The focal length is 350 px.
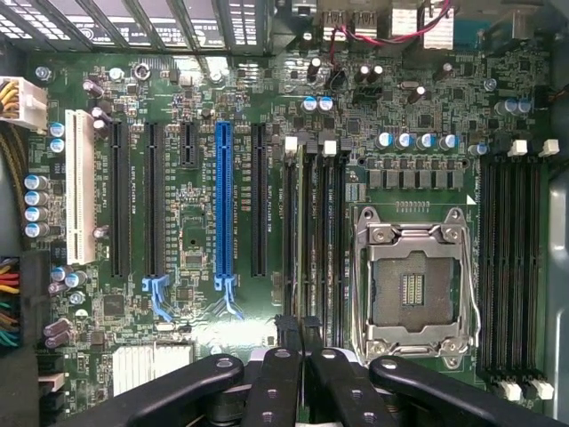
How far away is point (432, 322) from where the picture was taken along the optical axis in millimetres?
218

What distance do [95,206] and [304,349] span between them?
0.154m

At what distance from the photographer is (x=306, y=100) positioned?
204mm

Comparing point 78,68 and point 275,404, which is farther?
point 78,68

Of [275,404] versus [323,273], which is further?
[323,273]

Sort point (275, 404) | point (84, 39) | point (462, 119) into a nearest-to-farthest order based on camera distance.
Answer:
point (275, 404) → point (84, 39) → point (462, 119)

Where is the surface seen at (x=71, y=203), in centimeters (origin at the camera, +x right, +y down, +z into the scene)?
(-11.8, -0.8, 19.3)

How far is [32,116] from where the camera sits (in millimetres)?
190

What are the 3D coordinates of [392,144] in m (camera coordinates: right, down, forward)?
(0.067, -0.045, 0.216)

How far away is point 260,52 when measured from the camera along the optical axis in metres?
0.208

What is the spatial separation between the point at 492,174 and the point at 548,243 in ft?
0.199

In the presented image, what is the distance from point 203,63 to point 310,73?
0.212 feet

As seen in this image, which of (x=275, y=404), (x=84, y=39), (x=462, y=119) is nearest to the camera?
(x=275, y=404)

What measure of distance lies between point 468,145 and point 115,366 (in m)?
0.252

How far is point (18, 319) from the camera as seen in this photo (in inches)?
7.25

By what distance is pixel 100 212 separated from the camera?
0.206 meters

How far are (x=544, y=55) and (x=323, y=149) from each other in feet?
0.527

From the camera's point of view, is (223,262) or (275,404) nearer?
(275,404)

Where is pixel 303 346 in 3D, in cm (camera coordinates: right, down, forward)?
(0.7, 4.6, 12.5)

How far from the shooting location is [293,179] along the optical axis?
212mm

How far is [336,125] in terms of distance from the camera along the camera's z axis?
21.4 centimetres

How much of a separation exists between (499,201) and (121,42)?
0.245m

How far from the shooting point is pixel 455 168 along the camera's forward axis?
21.9 centimetres
